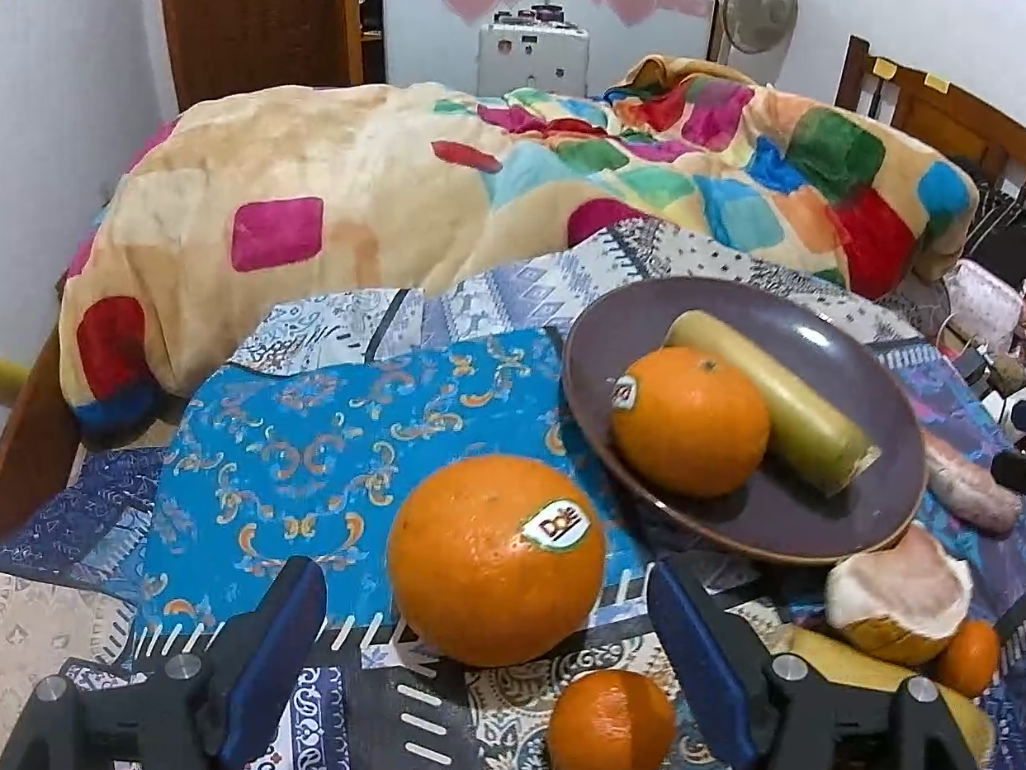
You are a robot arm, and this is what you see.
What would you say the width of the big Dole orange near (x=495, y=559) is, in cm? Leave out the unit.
6.2
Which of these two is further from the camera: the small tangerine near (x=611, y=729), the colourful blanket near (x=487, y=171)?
colourful blanket
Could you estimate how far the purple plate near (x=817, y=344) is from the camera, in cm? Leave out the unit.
25.2
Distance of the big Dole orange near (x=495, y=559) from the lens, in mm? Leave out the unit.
127
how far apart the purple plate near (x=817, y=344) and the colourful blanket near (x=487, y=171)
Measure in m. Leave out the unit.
0.389
